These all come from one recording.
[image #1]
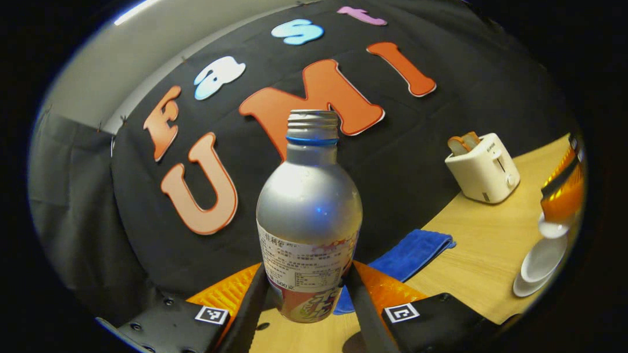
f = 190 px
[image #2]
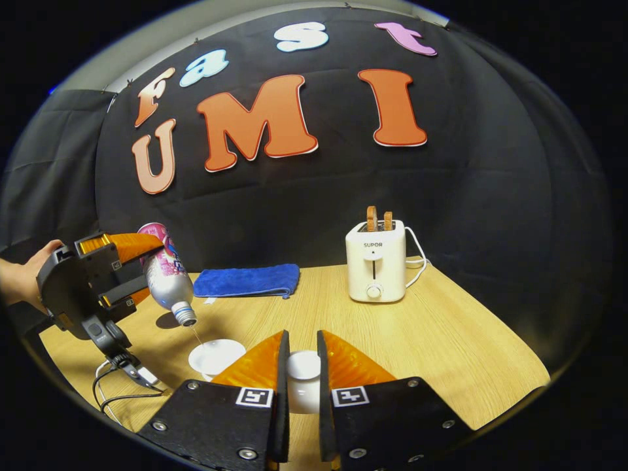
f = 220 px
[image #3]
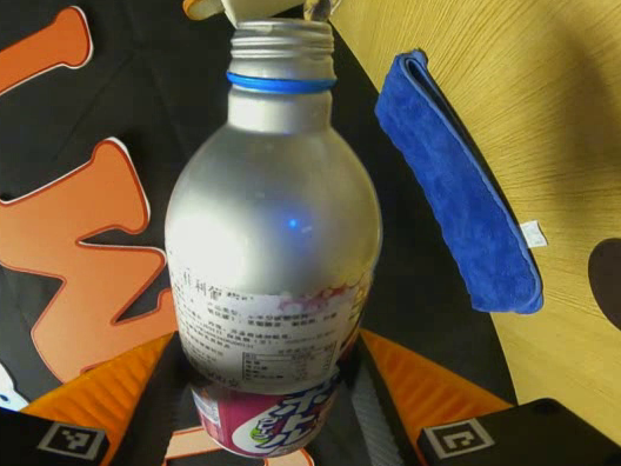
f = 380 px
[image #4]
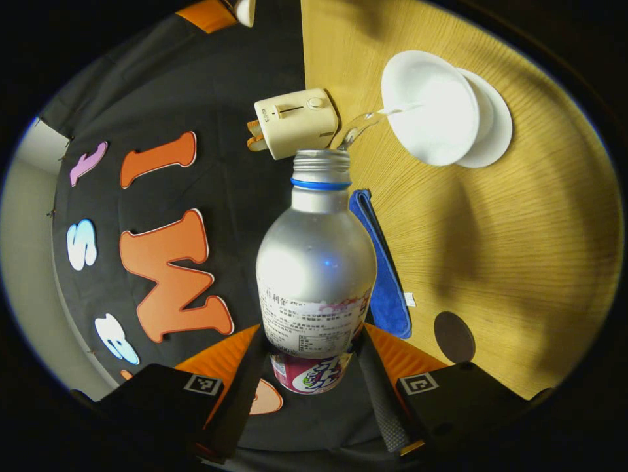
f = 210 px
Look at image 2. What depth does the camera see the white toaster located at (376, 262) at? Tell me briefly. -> The camera is 371 millimetres from the white toaster located at (376, 262).
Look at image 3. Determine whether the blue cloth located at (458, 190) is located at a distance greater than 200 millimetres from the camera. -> yes
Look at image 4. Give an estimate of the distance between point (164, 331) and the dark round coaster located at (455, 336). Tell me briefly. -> The distance is about 646 millimetres.
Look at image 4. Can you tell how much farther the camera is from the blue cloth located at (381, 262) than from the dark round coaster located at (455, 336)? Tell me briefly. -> Around 146 millimetres, I think.
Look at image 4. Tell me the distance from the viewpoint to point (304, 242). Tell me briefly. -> Close to 81 millimetres.
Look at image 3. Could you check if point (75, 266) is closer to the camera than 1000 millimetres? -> yes
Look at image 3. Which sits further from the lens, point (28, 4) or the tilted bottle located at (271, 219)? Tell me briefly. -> Point (28, 4) is farther.
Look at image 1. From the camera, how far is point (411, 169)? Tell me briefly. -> About 504 millimetres.
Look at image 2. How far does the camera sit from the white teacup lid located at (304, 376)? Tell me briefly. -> About 91 millimetres.
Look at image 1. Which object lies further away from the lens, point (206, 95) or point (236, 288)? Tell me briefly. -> Probably point (206, 95).
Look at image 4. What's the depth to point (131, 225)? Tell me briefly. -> Close to 462 millimetres.
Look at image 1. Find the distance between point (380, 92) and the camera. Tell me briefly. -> Somewhere near 529 millimetres.
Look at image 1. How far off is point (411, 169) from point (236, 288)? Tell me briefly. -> It comes to 549 millimetres.
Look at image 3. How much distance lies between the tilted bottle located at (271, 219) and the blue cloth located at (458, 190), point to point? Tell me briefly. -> Just about 327 millimetres.
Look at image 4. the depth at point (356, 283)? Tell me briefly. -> 82 millimetres from the camera.
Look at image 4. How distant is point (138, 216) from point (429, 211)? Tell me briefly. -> 718 millimetres
